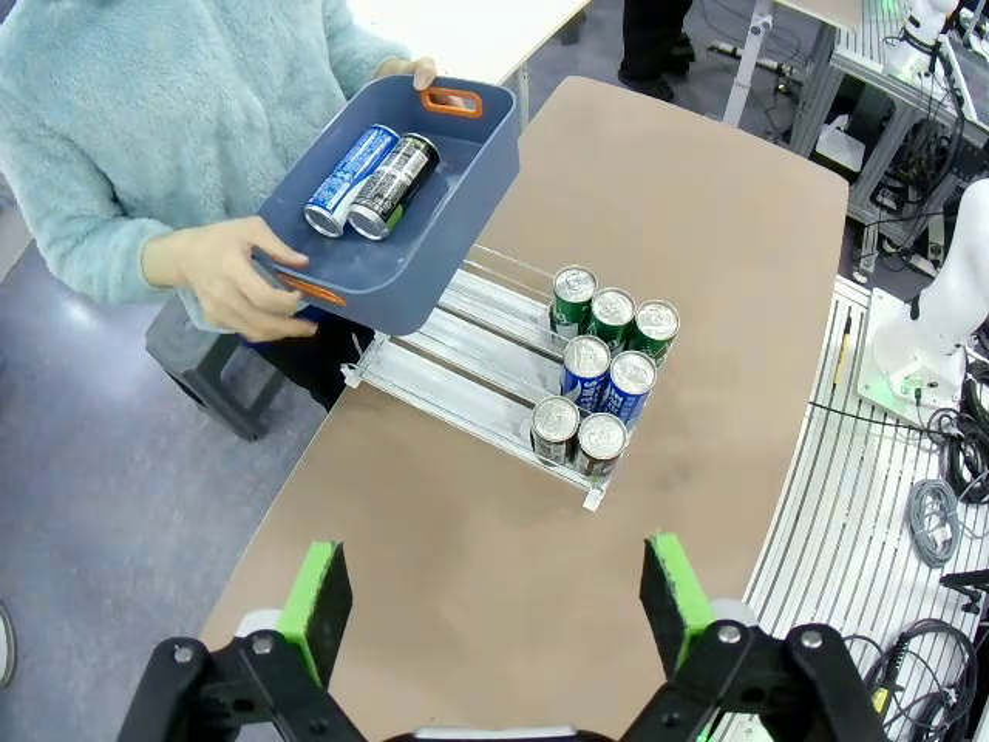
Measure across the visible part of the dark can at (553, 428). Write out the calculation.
Real span ≈ 4.8 cm
Edge pixels: (532, 425), (576, 433)
Apparent span = √((576 - 532)² + (433 - 425)²) = 45 px
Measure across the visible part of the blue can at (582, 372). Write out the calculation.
Real span ≈ 4.7 cm
Edge pixels: (563, 370), (606, 376)
Apparent span = √((606 - 563)² + (376 - 370)²) = 43 px
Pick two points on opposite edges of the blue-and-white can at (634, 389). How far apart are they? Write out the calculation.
Real span ≈ 4.7 cm
Edge pixels: (609, 378), (649, 396)
Apparent span = √((649 - 609)² + (396 - 378)²) = 44 px
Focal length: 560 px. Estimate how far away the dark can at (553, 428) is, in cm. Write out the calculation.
Depth = focal length × real span / apparent span = 560 × 4.8 / 45 = 59.7 cm
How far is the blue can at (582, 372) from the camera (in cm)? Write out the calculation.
Depth = focal length × real span / apparent span = 560 × 4.7 / 43 = 61.2 cm
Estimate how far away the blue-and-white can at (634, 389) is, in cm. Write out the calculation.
Depth = focal length × real span / apparent span = 560 × 4.7 / 44 = 59.8 cm
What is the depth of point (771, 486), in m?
0.662
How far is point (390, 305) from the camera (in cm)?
49.0
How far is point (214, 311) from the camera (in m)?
0.457
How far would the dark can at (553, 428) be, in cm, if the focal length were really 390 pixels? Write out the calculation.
Depth = focal length × real span / apparent span = 390 × 4.8 / 45 = 41.6 cm
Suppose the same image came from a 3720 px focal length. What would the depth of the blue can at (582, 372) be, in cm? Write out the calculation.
Depth = focal length × real span / apparent span = 3720 × 4.7 / 43 = 406.6 cm
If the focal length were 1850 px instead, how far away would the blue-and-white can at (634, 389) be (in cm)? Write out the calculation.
Depth = focal length × real span / apparent span = 1850 × 4.7 / 44 = 197.6 cm
